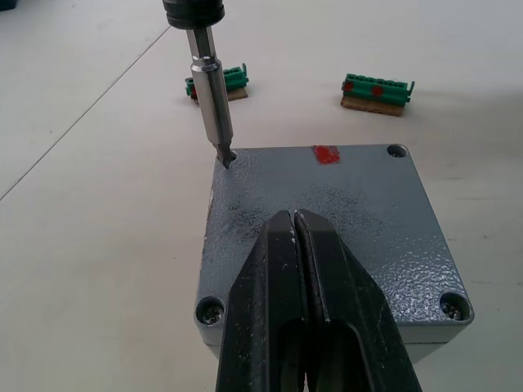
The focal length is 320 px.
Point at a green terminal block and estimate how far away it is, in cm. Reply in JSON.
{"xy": [387, 91], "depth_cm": 21.8}
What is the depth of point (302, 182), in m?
0.117
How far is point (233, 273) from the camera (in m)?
0.092
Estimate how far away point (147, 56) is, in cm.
28.7
